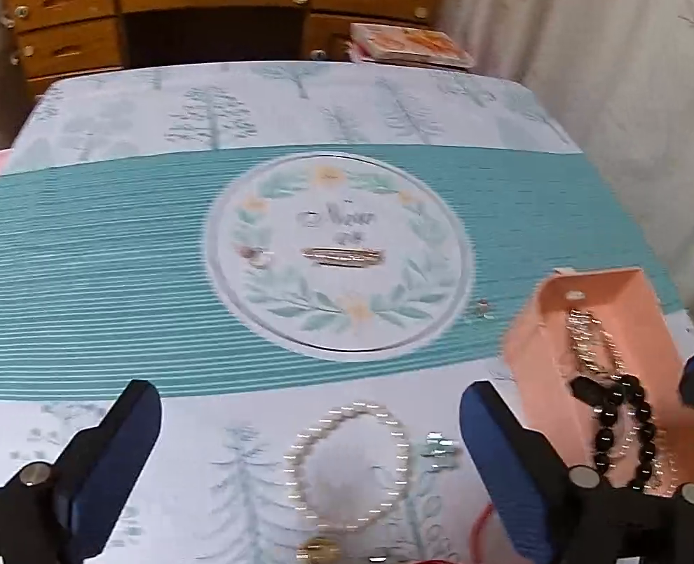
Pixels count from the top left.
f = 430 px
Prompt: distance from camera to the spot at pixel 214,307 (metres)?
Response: 0.27 metres.

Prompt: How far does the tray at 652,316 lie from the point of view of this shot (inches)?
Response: 11 inches.

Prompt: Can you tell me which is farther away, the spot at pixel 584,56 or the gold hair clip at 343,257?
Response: The spot at pixel 584,56.

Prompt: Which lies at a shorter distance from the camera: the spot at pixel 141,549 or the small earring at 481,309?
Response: The spot at pixel 141,549.

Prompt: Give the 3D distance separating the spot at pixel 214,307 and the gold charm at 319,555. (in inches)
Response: 6 inches.

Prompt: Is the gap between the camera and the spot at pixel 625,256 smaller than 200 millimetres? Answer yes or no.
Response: No.

